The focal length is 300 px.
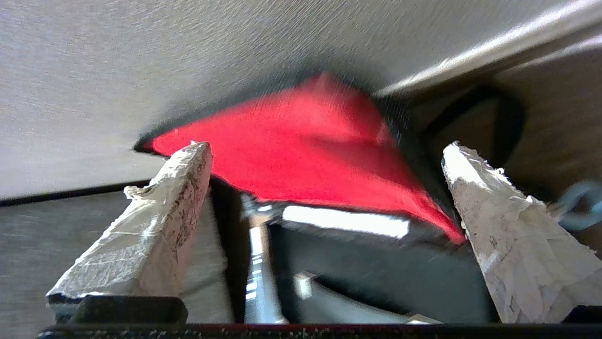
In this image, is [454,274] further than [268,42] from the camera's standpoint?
Yes

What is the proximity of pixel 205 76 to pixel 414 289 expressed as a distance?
24.0 centimetres

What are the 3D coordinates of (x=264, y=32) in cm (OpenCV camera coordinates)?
(-2.1, -7.6, 16.4)

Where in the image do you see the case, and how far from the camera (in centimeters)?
[376,277], 29.4 centimeters

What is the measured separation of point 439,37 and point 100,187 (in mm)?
626

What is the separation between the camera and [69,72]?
0.168 m

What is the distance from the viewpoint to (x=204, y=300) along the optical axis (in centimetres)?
72.8

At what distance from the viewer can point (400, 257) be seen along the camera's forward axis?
0.272 m

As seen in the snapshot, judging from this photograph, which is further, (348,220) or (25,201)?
(25,201)

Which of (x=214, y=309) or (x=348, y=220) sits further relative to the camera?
(x=214, y=309)

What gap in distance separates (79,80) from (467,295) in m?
0.302

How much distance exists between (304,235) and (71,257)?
49.3 centimetres

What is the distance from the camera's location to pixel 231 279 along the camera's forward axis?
78.1 cm

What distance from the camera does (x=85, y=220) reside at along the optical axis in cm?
59.4

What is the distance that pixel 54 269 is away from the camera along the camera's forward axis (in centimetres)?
56.1

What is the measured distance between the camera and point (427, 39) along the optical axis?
0.201 metres

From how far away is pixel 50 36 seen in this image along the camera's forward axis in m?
0.135

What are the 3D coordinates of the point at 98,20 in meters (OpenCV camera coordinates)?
(-0.089, -0.067, 0.131)
